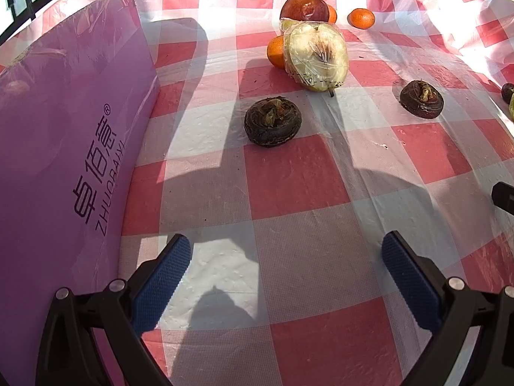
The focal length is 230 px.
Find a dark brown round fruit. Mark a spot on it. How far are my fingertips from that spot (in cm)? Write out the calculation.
Where the fingertips would meet: pixel (286, 232), depth ~ 13.1 cm
Dark brown round fruit: pixel (273, 120), depth ~ 14.1 cm
Forward = object depth - fingertip depth = 14.1 - 13.1 = 1.0 cm
Right of the fingertips ~ -0.8 cm
Down from the fingertips ~ -6.6 cm
Distance = sqrt(forward**2 + right**2 + down**2) = sqrt(1.0**2 + (-0.8)**2 + (-6.6)**2) = 6.7 cm
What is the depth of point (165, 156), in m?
0.152
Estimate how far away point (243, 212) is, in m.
0.126
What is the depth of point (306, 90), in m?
0.195
